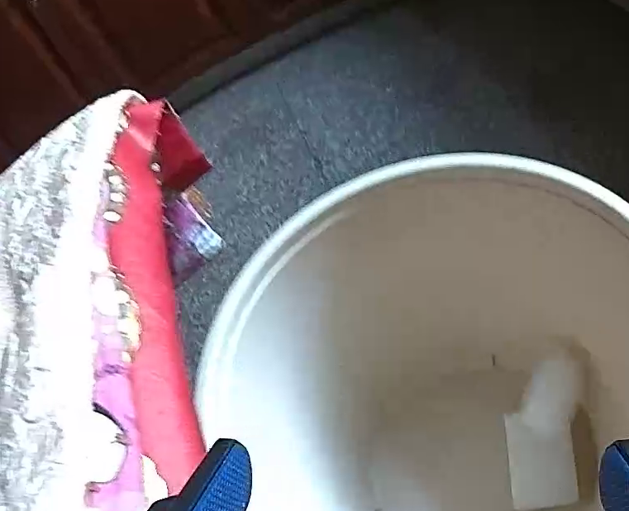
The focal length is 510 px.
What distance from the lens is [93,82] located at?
3.989ft

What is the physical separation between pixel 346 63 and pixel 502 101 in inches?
17.42

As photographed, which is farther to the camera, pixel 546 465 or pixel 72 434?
pixel 546 465

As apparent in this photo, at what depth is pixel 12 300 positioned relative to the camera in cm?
25.7

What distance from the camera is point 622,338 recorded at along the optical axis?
0.273 m

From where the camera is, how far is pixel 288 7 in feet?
4.129

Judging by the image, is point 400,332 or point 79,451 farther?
point 400,332

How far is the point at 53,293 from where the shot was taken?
0.223 m

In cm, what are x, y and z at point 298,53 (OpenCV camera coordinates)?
(-6.2, -56.3, 135.6)

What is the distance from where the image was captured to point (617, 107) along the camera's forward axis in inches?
33.21

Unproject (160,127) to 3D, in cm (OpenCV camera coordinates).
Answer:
(-13.4, -10.9, 41.6)

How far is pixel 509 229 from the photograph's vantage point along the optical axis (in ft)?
1.013

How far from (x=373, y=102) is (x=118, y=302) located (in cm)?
96.4

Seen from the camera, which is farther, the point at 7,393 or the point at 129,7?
the point at 129,7

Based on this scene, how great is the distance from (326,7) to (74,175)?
1192 millimetres

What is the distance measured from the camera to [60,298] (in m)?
0.220

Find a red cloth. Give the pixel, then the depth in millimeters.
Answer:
[147,322], 247 millimeters

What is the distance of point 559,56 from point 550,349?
866mm
